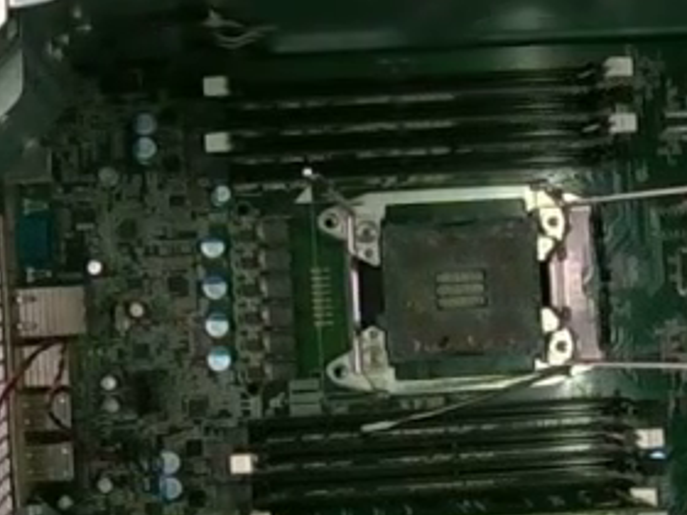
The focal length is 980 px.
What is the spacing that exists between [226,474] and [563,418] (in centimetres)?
12.7

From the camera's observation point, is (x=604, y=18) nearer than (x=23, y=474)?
No

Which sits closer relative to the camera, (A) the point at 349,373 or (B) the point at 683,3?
(B) the point at 683,3

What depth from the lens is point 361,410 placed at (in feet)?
1.197

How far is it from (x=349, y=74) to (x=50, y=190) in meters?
0.120

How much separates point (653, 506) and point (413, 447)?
0.283ft

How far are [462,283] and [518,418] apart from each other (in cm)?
5.4

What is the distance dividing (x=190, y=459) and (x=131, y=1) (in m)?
0.170

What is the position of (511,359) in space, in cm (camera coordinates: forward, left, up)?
(37.3, -6.1, -3.8)

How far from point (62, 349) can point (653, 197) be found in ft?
0.746

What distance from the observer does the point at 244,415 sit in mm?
358

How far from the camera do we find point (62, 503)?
33.5cm

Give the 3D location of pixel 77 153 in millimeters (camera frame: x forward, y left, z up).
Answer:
(353, 99, 39)

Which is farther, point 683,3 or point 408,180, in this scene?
point 408,180

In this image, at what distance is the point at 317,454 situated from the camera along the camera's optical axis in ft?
1.183

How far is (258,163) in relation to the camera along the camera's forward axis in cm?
36.0

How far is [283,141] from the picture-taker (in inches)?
14.23

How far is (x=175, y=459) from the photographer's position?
34.6 centimetres

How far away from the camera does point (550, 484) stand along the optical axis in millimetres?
371

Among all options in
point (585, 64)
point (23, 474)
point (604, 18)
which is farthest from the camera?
point (585, 64)

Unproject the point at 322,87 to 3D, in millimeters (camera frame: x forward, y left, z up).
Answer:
(365, 8, 63)

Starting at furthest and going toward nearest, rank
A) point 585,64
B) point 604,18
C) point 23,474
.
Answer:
point 585,64, point 604,18, point 23,474

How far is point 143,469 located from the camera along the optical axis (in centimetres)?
35.1
